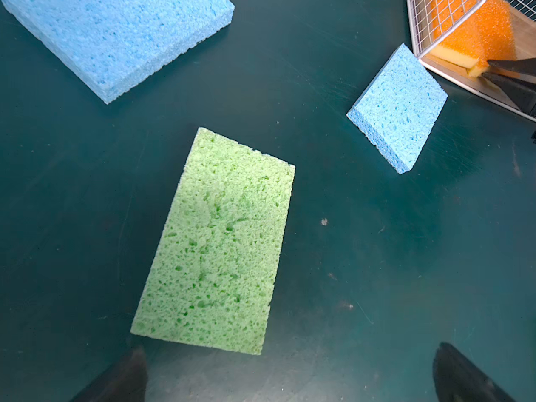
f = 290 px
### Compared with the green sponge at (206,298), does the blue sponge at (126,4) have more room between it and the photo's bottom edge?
Yes.

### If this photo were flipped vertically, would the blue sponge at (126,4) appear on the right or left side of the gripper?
Left.

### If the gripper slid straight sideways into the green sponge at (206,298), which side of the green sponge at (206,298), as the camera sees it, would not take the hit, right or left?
Left.

